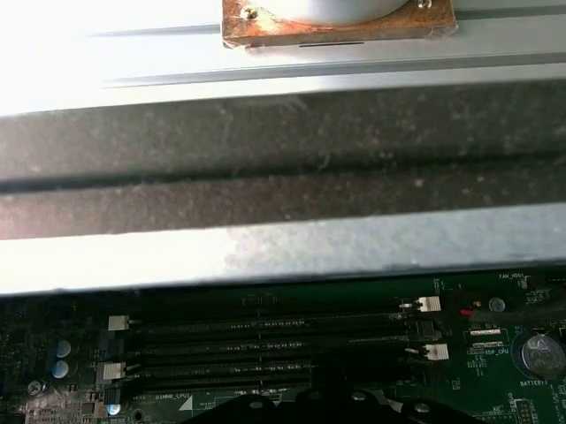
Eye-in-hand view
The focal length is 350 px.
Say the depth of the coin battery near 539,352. 0.16 meters
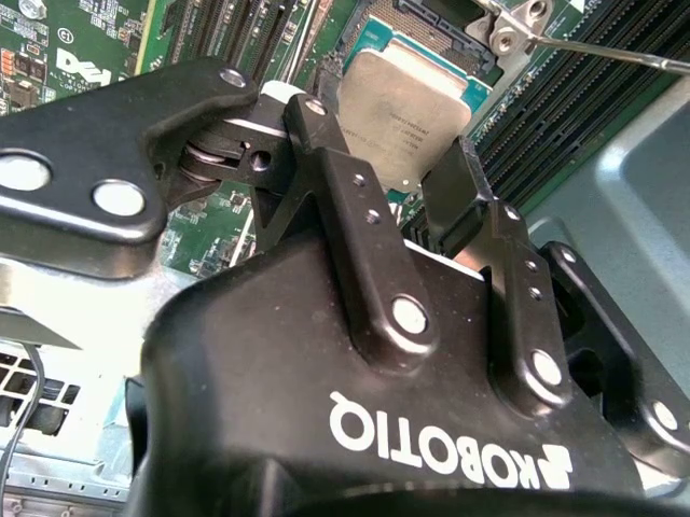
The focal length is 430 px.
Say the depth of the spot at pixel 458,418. 0.06 meters
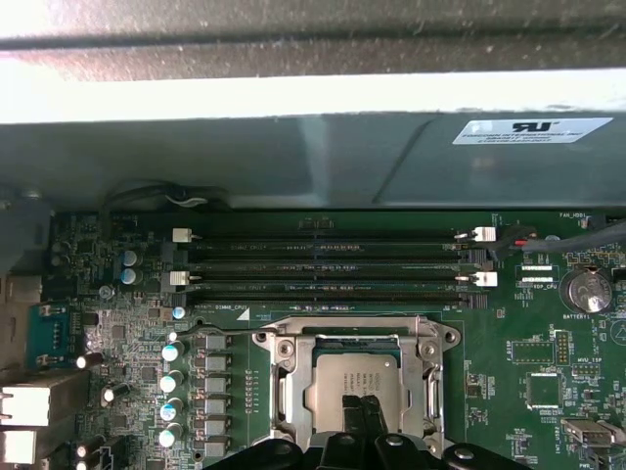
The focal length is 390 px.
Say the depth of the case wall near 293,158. 0.13 meters
